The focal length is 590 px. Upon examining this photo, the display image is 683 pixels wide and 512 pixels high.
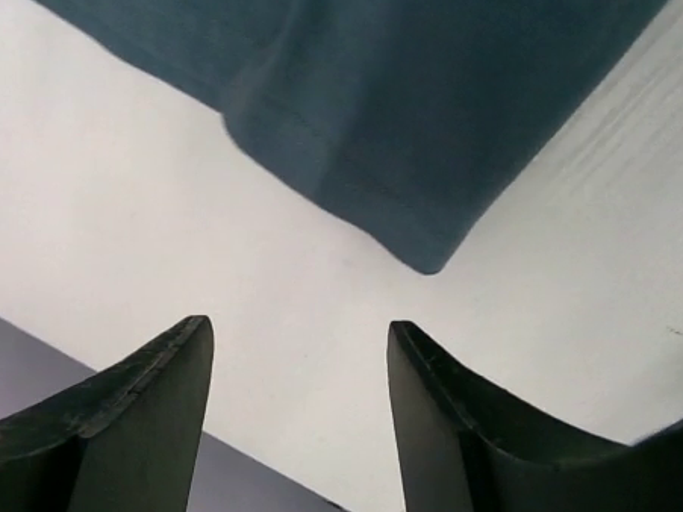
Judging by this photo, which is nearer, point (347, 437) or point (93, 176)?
point (93, 176)

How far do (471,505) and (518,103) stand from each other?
135 millimetres

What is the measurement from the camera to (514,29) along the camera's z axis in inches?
6.38

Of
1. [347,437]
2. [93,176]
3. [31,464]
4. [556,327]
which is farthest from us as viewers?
[347,437]

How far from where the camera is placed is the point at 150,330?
30.5 centimetres

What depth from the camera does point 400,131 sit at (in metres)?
0.19

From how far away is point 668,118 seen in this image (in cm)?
16.8

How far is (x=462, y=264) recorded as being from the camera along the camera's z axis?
22.0cm

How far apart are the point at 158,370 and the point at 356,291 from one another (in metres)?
0.14

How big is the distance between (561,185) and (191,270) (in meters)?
0.16

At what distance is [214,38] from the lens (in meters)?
0.19

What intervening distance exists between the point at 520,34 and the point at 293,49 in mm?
67

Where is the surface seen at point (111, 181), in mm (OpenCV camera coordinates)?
(-97, -32, 247)

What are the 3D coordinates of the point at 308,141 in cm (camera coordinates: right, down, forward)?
(-1.1, -3.8, 19.9)

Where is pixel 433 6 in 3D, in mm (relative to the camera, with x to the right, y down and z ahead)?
(25, -68, 163)

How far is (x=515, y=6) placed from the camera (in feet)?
0.52

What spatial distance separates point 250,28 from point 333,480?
258 mm

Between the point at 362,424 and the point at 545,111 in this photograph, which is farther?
the point at 362,424

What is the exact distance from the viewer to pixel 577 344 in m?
0.23

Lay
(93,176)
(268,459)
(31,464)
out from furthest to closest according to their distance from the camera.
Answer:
(268,459) → (93,176) → (31,464)

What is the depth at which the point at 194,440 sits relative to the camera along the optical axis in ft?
0.42

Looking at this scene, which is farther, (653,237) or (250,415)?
(250,415)

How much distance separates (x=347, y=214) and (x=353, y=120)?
0.04m
